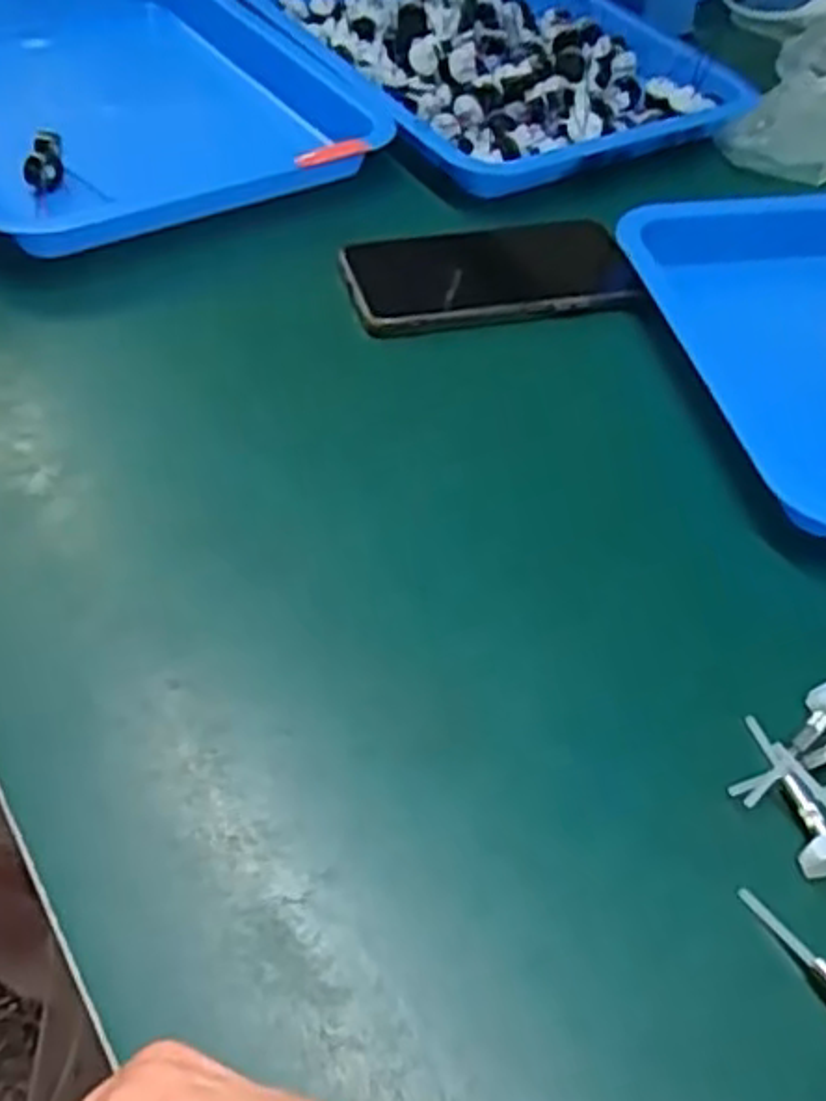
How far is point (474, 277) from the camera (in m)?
0.583
